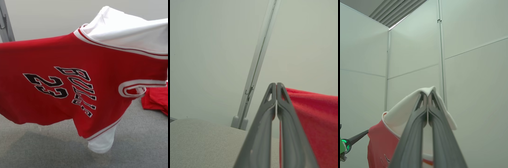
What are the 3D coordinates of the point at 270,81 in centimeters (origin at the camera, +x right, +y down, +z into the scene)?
(10.9, -1.7, 72.2)

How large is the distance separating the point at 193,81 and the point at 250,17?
543 millimetres

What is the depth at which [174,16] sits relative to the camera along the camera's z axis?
2.308 ft

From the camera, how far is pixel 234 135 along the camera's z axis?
0.48m

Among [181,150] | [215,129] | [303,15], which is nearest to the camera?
[181,150]

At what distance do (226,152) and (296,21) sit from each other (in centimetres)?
71.2

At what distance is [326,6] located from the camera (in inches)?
22.23

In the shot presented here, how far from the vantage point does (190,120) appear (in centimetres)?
52.0

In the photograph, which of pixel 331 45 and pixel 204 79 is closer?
pixel 331 45

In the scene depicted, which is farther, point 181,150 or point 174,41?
point 174,41

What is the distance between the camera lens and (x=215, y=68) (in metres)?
0.76

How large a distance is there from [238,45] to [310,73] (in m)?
0.48

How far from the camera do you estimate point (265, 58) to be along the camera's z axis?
0.70 m

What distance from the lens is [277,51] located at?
0.67 m

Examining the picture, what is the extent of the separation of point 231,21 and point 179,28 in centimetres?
32.2

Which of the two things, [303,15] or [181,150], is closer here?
[181,150]

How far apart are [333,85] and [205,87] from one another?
846mm

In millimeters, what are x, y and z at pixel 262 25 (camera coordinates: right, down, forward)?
(49, -338, 642)

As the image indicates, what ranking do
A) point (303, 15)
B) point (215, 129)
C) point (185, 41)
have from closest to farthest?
1. point (215, 129)
2. point (303, 15)
3. point (185, 41)

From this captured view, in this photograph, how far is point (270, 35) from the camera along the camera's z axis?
0.65m

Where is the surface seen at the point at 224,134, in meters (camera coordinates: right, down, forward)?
(-0.114, 0.200, 0.470)

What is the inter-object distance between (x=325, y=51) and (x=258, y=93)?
50.0cm

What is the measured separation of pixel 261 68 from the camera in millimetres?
718
